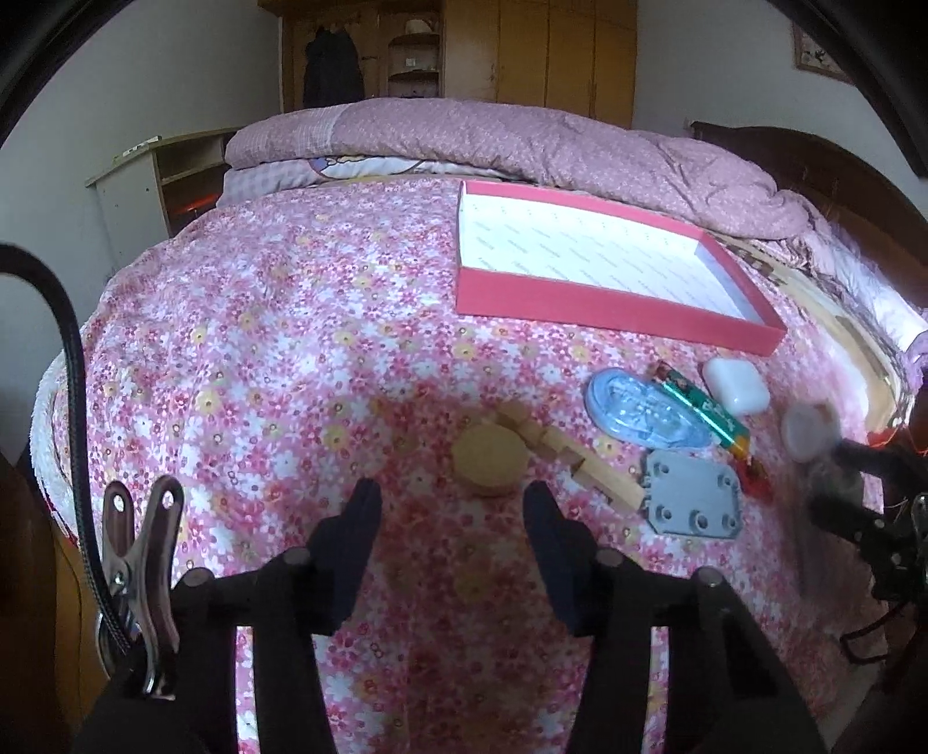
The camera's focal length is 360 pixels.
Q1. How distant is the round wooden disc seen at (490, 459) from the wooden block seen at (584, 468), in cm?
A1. 4.2 centimeters

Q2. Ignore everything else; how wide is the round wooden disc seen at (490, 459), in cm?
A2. 3.3 centimeters

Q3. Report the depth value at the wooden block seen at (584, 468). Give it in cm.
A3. 14.4 centimeters

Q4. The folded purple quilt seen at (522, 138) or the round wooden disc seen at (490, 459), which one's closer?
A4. the round wooden disc

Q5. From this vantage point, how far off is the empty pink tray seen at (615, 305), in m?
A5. 0.192 meters

